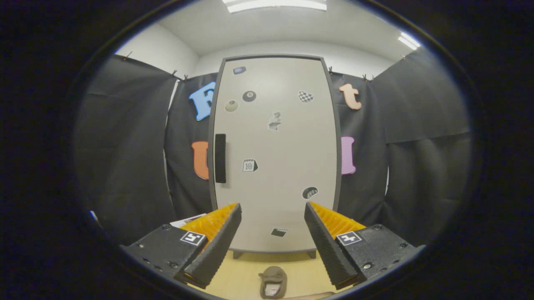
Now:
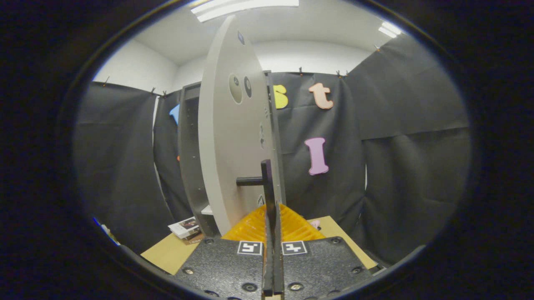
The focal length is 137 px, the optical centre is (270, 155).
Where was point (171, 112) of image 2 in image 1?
[191, 96]
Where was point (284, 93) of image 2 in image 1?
hidden
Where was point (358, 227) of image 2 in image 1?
hidden
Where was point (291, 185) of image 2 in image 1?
hidden
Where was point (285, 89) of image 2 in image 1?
hidden
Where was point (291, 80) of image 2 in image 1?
hidden
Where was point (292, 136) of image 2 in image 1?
hidden
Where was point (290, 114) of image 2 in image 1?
hidden
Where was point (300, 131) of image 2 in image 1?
hidden
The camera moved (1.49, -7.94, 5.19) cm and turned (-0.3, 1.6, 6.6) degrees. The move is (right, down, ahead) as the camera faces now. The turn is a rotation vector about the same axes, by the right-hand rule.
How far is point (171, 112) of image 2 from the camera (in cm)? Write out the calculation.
Same point in image 1: (191, 96)
Lens distortion: too large to triangulate
Depth by eye: about 89.6 cm
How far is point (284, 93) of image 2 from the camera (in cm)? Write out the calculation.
Same point in image 1: hidden, so can't triangulate
Depth by eye: about 95.1 cm
